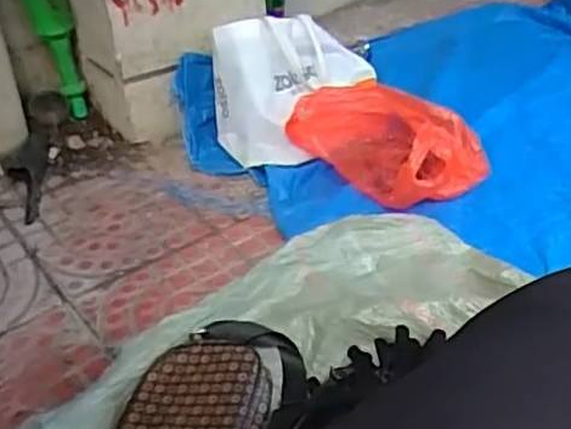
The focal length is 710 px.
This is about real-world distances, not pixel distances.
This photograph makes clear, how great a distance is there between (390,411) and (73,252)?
851 millimetres

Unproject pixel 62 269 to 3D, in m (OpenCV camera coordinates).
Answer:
(-0.319, 0.081, 1.087)

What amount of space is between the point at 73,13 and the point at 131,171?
0.884 feet

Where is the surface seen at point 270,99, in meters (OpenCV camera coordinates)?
(-0.023, -0.198, 1.249)

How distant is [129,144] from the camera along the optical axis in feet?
4.232

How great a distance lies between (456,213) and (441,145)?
0.141 m

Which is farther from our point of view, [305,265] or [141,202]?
[141,202]

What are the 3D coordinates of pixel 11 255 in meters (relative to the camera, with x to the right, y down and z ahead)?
(-0.391, 0.061, 1.097)

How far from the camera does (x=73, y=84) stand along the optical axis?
4.363 ft

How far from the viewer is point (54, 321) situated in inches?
39.75

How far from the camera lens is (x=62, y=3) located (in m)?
1.222

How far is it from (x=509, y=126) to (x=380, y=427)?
107.1 centimetres

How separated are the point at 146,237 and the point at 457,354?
0.824m

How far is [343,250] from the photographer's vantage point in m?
1.060

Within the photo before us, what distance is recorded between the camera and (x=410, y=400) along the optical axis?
1.149 ft

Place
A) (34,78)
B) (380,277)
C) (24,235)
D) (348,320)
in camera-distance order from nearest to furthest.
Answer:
(348,320) → (380,277) → (24,235) → (34,78)

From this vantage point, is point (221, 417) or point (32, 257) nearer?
point (221, 417)

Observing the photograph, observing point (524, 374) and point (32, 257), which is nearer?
point (524, 374)

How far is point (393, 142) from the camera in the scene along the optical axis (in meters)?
1.232

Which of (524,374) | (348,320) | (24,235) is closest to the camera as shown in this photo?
(524,374)

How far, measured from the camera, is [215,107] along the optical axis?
1.281m

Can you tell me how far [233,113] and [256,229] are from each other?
0.223 m

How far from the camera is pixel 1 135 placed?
120.4cm
